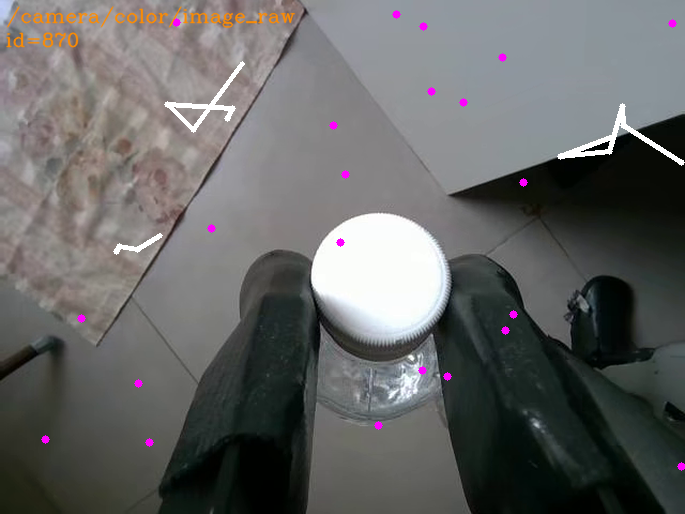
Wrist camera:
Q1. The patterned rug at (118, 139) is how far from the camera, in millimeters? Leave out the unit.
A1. 670

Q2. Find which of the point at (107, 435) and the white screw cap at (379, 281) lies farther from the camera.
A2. point at (107, 435)

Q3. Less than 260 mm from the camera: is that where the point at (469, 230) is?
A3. no

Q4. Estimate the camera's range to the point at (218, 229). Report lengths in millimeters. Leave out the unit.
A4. 672

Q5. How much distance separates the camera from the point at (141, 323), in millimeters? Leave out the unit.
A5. 707

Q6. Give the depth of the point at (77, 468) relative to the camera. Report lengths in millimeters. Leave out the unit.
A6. 798

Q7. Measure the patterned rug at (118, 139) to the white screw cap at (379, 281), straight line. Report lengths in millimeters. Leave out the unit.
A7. 715

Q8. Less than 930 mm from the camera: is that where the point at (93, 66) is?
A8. yes

